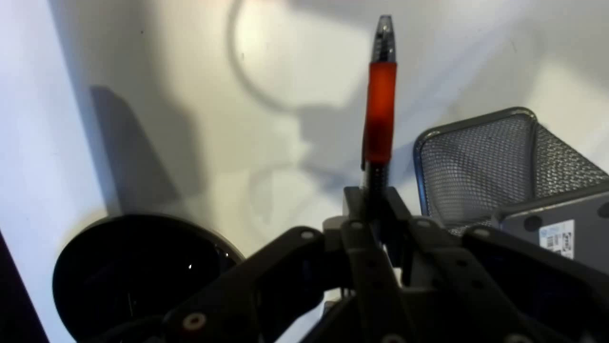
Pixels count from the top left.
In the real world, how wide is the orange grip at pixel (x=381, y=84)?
0.011 m
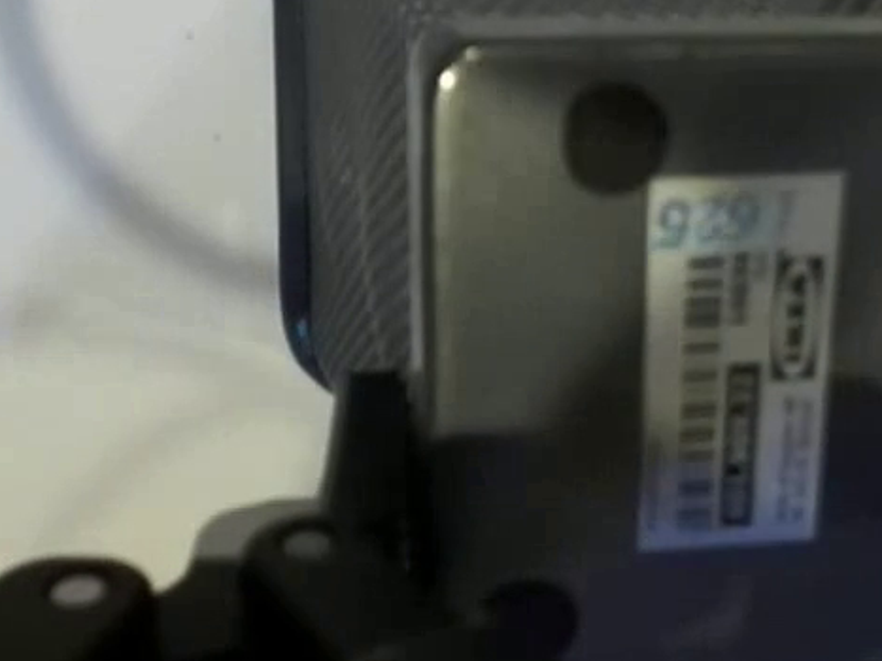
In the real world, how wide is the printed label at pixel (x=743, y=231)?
0.018 m
